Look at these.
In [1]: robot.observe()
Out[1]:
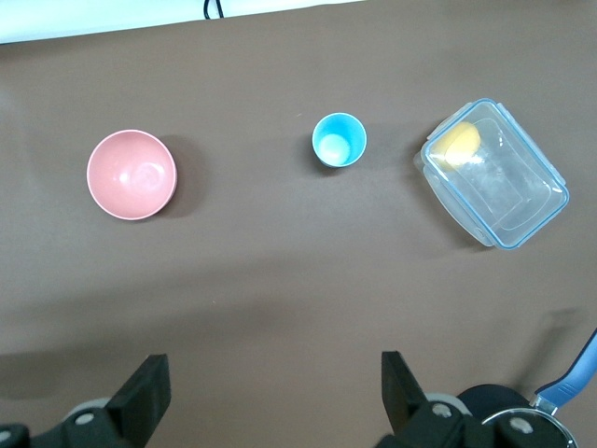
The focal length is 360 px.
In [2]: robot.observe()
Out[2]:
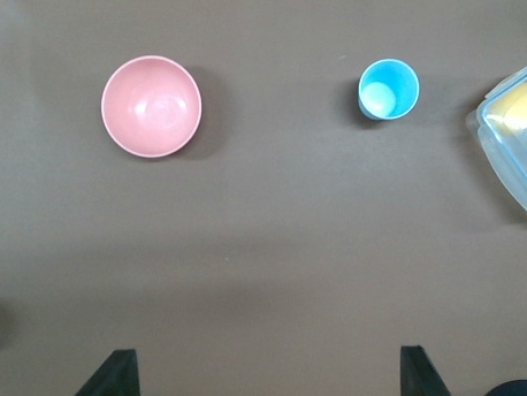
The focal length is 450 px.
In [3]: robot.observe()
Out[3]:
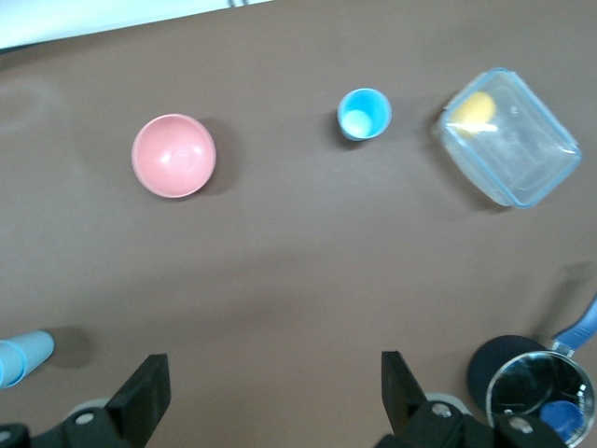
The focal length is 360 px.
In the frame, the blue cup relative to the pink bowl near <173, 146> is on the right.
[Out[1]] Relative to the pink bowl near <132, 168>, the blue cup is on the right in the image.
